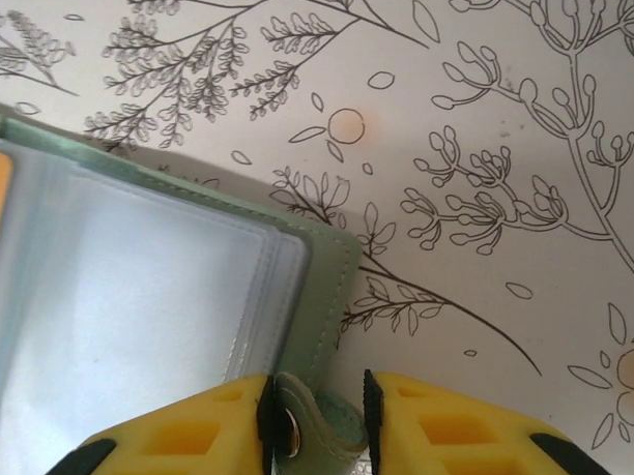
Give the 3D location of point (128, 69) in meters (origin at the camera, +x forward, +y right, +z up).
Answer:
(0.105, -0.049, 0.044)

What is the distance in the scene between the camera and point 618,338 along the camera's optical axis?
0.321 ft

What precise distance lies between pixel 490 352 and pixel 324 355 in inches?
1.64

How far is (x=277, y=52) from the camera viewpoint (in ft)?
0.33

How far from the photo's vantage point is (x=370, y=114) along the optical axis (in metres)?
0.10

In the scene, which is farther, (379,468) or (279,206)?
(279,206)

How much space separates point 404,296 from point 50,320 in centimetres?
9.8

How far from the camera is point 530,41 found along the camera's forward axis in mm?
95

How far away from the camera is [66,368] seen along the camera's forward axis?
0.11 meters

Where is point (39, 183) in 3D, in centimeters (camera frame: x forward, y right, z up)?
(10.8, -7.5, 1.5)

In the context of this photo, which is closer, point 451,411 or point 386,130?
point 451,411

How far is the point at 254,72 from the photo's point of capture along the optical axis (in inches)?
4.01

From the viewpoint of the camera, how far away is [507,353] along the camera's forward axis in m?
0.10

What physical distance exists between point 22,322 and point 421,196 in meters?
0.12

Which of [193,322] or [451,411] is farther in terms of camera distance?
[193,322]

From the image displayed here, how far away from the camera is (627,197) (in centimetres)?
9.5

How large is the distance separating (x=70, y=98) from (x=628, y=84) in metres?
0.14

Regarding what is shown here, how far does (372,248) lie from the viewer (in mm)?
102

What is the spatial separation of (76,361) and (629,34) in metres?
0.16

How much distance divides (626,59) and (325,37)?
7.0 cm

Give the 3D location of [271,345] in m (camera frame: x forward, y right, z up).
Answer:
(0.100, -0.011, -0.027)
